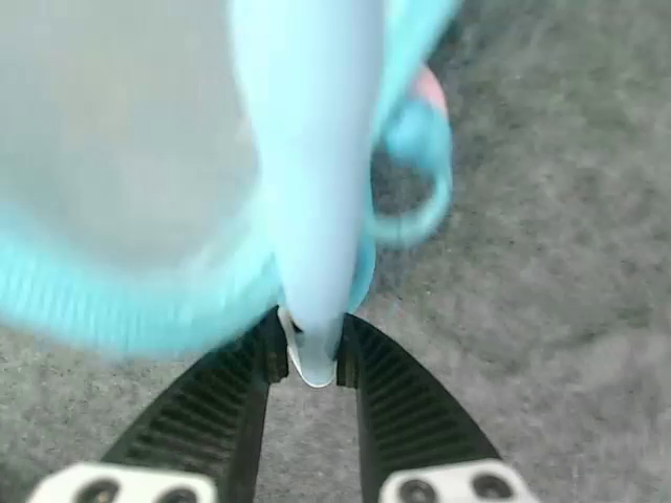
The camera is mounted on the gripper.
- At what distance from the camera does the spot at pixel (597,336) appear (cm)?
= 17.4
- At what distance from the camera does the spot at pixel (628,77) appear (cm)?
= 14.2
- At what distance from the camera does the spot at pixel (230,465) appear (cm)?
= 7.9
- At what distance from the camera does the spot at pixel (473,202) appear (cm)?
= 15.5
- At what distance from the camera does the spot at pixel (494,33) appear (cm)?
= 13.7
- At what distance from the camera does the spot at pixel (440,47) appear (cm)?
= 13.9
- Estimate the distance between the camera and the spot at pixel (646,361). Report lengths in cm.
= 17.7
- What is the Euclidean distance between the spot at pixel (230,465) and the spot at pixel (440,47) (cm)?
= 12.2
